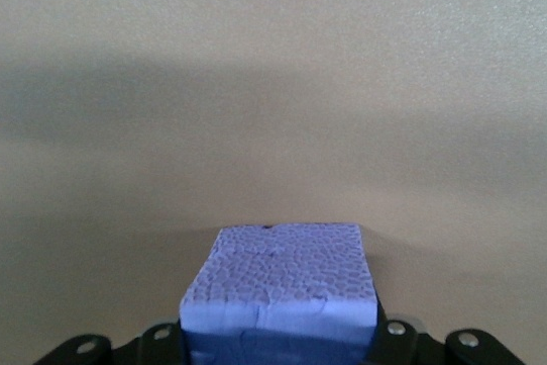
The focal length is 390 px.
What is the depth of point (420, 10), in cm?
14.4
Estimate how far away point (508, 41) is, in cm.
14.6
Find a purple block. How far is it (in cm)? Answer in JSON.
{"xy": [280, 303], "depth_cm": 10.6}
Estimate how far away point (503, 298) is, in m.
0.171
